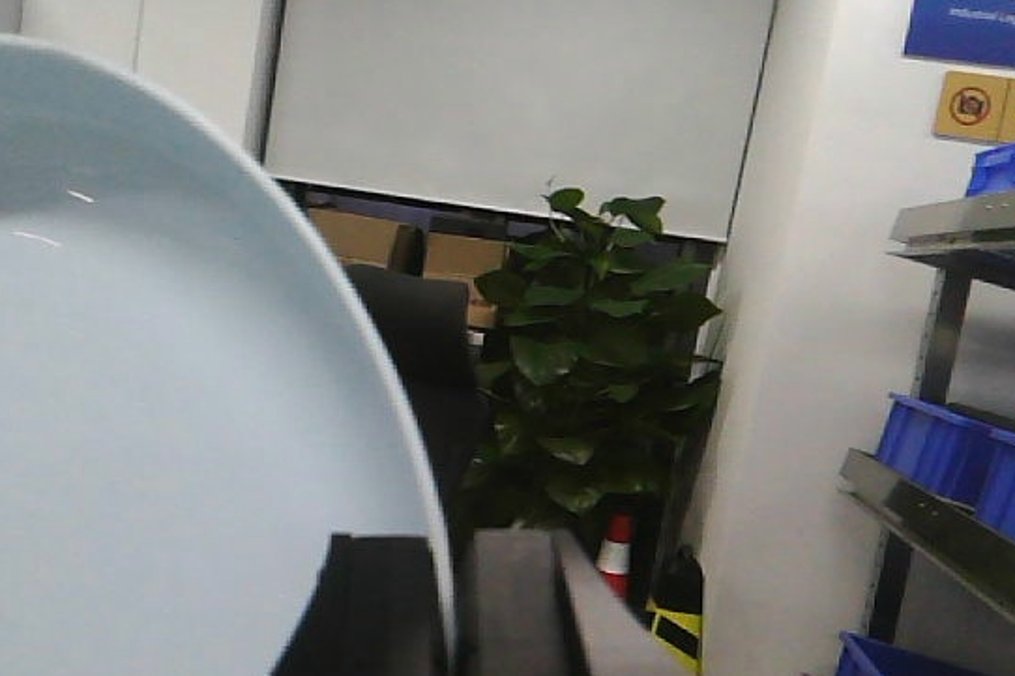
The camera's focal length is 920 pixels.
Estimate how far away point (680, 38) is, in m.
2.815
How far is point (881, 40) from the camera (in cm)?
205.0
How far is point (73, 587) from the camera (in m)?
0.145
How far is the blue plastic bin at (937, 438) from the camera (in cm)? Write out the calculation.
Physical size: about 14.8 cm
Edges: (922, 485), (946, 411)
Size in the image = sqrt((946 - 922)^2 + (485 - 411)^2) = 78 px
Depth = focal length * physical size / size in the image = 920 * 14.8 / 78 = 174.6 cm
